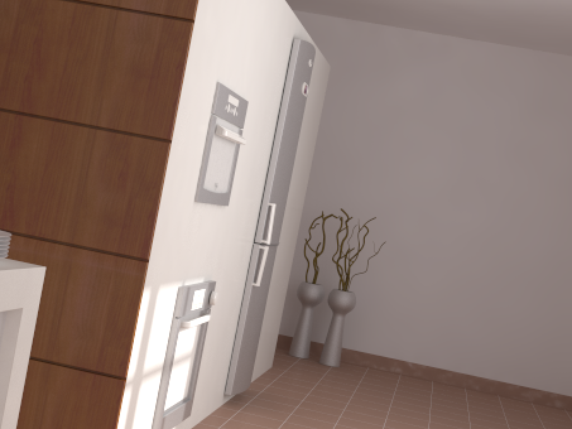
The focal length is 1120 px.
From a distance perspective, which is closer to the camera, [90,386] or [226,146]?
[90,386]

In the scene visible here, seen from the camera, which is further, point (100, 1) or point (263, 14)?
point (263, 14)

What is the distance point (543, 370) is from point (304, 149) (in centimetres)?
262

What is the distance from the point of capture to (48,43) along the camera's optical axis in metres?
3.74

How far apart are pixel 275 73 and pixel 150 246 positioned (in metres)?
1.90

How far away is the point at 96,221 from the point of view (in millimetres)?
3707

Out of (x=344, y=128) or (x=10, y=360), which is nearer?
(x=10, y=360)

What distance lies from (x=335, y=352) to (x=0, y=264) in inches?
213

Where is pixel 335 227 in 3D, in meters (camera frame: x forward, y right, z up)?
(8.33, 0.36, -0.10)

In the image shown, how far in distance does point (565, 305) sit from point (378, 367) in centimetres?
142

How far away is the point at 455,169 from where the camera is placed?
821 cm

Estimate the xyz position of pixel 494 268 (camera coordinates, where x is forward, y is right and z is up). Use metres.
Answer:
(8.16, 1.51, -0.39)

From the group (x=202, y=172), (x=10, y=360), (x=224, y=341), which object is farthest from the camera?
(x=224, y=341)

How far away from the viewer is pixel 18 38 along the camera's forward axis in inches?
148

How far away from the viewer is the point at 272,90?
5.35 metres

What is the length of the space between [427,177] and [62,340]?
16.1 ft

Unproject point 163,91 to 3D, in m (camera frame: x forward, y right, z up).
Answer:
(3.68, -0.40, 0.40)

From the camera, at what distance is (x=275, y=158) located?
18.5 feet

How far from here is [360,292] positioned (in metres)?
8.30

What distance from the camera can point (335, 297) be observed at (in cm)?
789

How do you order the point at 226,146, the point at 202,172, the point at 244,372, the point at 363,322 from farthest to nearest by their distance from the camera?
the point at 363,322 > the point at 244,372 > the point at 226,146 > the point at 202,172

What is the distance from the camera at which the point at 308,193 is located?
329 inches

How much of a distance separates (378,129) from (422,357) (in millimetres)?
1713
